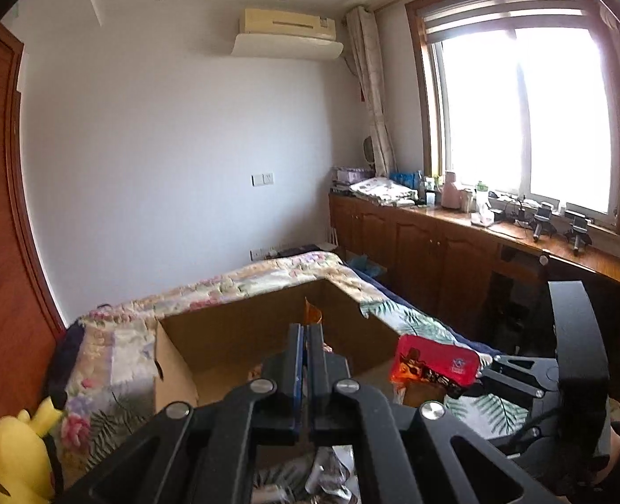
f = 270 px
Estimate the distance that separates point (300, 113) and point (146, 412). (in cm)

221.8 cm

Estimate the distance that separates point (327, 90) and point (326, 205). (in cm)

105.1 cm

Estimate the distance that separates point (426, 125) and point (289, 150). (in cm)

108.9 cm

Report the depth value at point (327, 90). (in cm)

207.4 cm

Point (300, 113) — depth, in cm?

203.9 cm

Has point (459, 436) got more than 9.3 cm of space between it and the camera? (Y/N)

N

